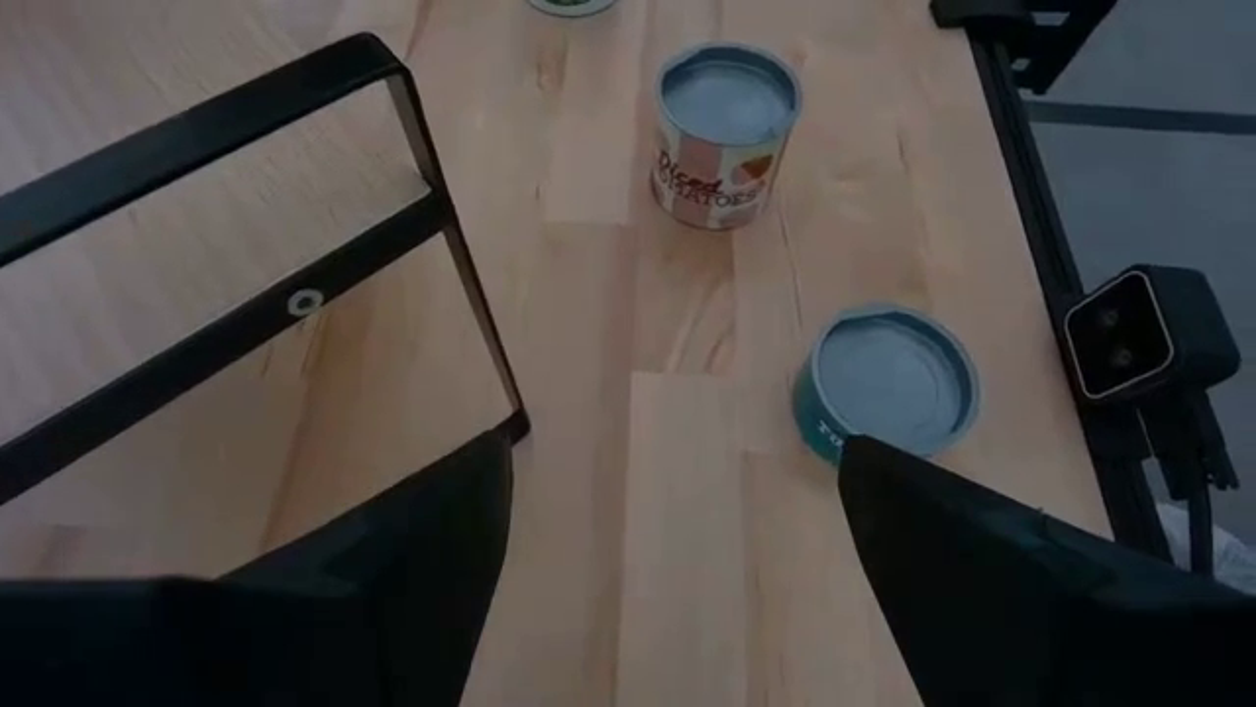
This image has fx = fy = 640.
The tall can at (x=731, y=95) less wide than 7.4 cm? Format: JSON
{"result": true}
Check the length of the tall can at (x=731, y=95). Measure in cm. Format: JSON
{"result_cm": 8.4}
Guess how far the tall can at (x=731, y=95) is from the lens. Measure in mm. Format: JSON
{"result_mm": 282}
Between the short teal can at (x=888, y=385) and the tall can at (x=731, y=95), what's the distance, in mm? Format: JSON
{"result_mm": 144}
